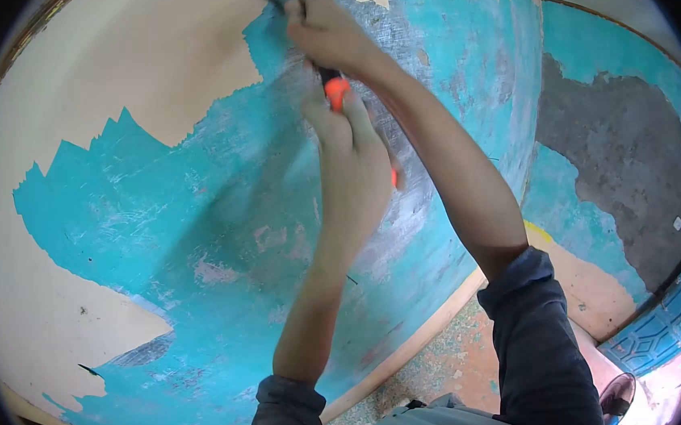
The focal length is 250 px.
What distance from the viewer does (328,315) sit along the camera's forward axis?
241 mm

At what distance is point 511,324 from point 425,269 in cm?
80.1

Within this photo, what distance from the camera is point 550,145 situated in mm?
1168

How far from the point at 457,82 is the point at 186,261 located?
2.314 ft

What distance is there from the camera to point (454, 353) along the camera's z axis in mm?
1787

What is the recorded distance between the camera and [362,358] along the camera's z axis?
1.021m

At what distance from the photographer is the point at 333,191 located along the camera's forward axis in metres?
0.191

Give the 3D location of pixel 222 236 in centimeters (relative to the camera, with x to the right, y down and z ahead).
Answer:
(-18.6, 3.7, 36.0)

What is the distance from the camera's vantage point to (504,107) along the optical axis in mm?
756

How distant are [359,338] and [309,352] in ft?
2.265

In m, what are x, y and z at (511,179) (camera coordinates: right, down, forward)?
(1.028, -0.216, 1.230)

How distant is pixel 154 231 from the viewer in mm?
279

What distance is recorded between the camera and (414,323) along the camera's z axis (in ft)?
4.187

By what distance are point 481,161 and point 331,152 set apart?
0.133 meters

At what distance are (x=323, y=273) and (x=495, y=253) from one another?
0.178 meters

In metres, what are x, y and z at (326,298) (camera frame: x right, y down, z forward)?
(-0.014, 0.081, 0.225)

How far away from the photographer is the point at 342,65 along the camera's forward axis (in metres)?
0.190

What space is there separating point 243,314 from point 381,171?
0.434 m
